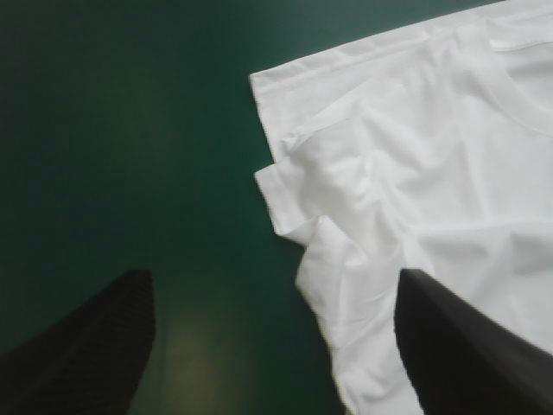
Q1. Is pixel <28, 63> more remote from the camera than pixel <265, 198>?
A1. Yes.

Q2. Is pixel <520, 316> more remote from the camera than pixel <141, 107>?
A2. No.

Q3. Is pixel <133, 347> more remote from the camera than pixel <58, 19>?
A3. No.

Q4. Using depth, how far is pixel <58, 19> from pixel <28, 63>?
A4. It's about 2.2 in.

